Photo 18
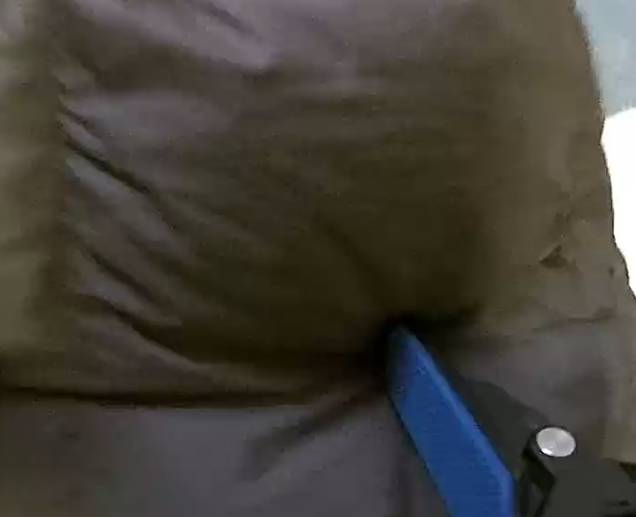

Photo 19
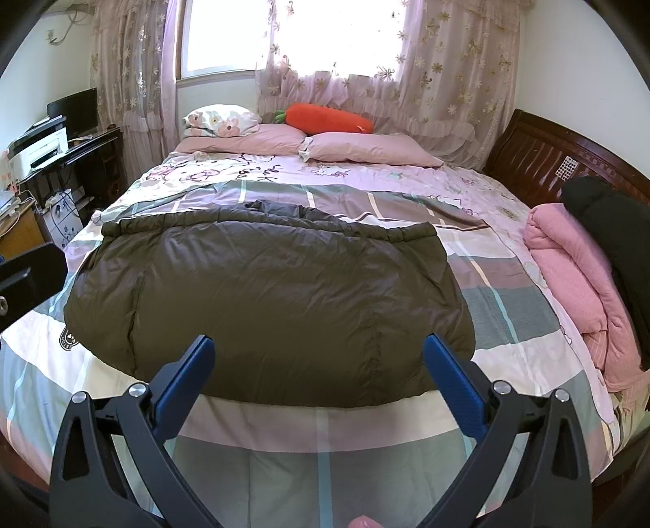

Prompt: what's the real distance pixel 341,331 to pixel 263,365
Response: 8.9 centimetres

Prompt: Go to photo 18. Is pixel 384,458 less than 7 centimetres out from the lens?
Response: no

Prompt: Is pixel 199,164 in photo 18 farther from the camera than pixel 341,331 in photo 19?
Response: no

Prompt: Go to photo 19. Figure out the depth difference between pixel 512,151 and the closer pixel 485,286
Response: 63.8 centimetres

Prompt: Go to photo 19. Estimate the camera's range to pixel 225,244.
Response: 27.6 centimetres

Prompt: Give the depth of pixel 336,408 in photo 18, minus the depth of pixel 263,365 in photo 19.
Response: -12.6 centimetres

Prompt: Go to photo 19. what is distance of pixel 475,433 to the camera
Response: 5.7 centimetres

